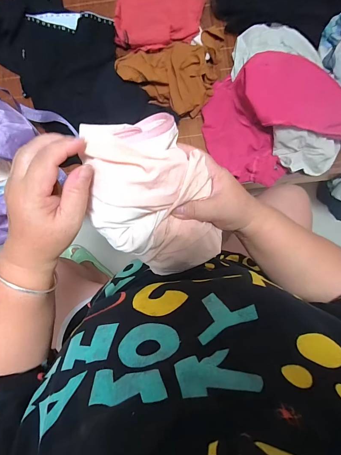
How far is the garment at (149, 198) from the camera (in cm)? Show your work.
Opposite edges: (147, 117), (170, 274)
Physical size ~ 18.3 cm
Size in the image = sqrt((170 - 147)**2 + (274 - 117)**2) = 159 px
Focal length ~ 260 px
Distance = focal length * physical size / size in the image = 260 * 18.3 / 159 = 29.9 cm
